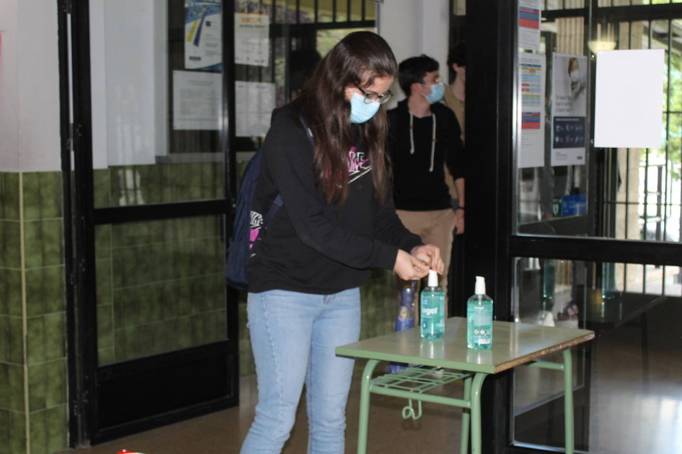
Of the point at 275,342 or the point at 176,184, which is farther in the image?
the point at 176,184

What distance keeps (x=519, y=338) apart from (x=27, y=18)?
2.39 m

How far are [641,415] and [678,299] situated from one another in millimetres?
388

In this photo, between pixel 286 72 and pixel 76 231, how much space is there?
1775 millimetres

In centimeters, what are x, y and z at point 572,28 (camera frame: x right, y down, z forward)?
(70, -60, 303)

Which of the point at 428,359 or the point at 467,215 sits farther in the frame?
the point at 467,215

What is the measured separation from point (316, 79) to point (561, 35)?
826 mm

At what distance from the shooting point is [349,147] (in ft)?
9.05

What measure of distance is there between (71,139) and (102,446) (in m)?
1.29

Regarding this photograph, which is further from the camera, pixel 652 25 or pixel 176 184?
pixel 176 184

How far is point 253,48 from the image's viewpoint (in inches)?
207

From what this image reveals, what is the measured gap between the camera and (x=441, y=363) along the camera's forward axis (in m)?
2.31

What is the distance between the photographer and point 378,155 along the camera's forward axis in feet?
9.44

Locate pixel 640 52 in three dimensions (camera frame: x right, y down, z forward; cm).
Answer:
(87, -51, 291)

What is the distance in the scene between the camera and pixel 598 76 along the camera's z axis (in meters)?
2.97

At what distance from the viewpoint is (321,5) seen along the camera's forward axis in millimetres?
5568

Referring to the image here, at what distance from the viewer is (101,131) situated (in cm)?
433

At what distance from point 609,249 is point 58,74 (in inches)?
91.2

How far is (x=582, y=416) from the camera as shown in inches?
123

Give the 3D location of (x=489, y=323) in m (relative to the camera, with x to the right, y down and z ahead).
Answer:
(0.37, 0.24, 2.49)

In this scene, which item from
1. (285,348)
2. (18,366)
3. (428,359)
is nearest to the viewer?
(428,359)

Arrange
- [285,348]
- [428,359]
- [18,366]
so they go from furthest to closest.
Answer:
[18,366] > [285,348] > [428,359]

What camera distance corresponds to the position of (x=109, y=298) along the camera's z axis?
4389 millimetres
